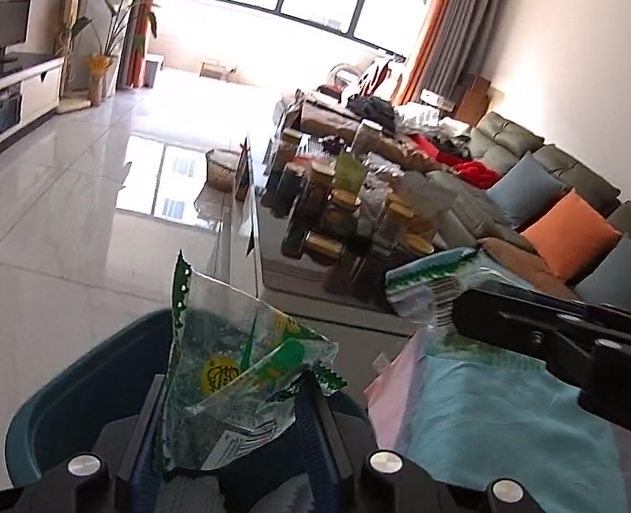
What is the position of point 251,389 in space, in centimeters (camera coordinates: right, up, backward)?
(-1.6, -3.4, -10.3)

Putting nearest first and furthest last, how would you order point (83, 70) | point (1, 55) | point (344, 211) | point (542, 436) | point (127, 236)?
point (542, 436) → point (344, 211) → point (127, 236) → point (1, 55) → point (83, 70)

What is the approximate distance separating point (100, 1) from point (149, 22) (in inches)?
24.20

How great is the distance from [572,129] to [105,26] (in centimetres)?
350.2

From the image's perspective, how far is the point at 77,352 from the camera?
971mm

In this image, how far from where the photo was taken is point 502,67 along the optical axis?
3297 millimetres

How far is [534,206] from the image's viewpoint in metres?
2.12

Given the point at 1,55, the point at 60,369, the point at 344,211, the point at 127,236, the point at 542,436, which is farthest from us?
the point at 1,55

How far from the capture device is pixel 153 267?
141.1 cm

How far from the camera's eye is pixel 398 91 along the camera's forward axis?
3.68 metres

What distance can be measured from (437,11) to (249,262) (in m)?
3.41

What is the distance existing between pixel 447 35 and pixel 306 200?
319.7 centimetres

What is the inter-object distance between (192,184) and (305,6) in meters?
3.54

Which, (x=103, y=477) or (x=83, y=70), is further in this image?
(x=83, y=70)

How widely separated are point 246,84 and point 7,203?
3.87 metres

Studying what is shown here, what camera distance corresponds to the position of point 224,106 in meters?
3.64

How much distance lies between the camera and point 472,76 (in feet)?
11.31

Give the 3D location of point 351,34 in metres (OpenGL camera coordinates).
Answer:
(0.548, 2.708, -4.612)

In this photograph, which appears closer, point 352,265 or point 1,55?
point 352,265

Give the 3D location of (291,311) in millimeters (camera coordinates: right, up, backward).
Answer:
(-51, -117, -894)

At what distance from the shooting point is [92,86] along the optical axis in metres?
2.67

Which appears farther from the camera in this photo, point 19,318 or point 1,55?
point 1,55

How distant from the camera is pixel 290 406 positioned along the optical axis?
0.358 ft
